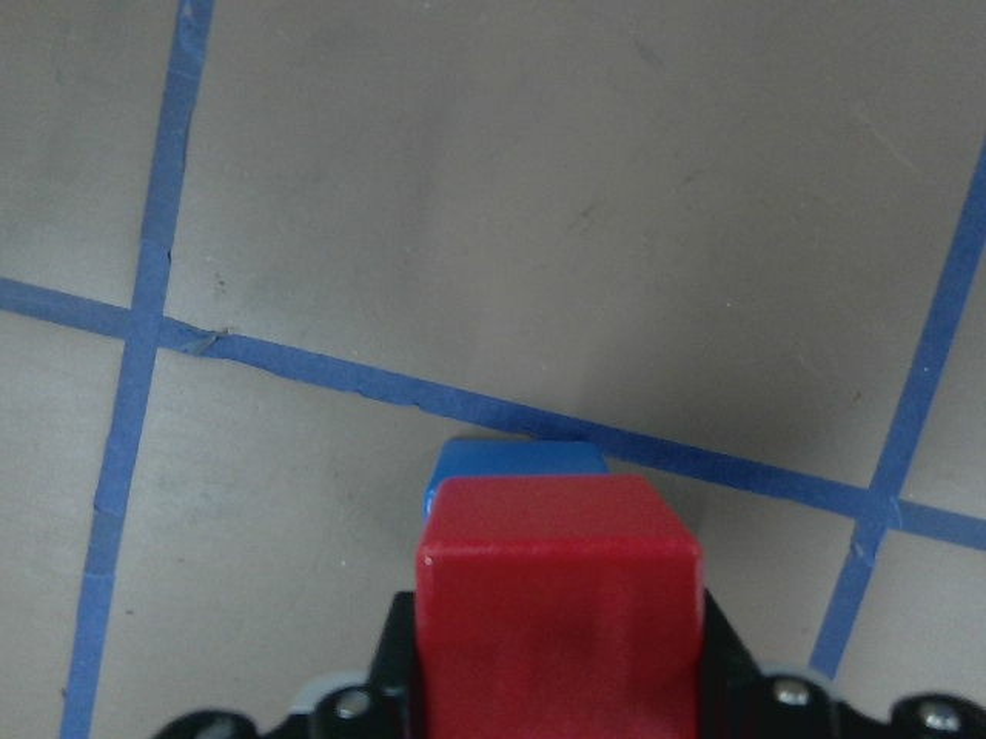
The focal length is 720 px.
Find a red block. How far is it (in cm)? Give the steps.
Position in the image: (560, 601)
Edges: (416, 607), (701, 607)
Size in pixels = 701 − 416 = 285 px
Physical size ≈ 5.0 cm
Distance = focal length × physical size / size in pixels = 720 × 5.0 / 285 = 12.6 cm
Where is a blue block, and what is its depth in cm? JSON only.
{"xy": [464, 458], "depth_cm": 20.9}
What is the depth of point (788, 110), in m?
0.21
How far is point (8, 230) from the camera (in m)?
0.22
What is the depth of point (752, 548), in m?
0.23
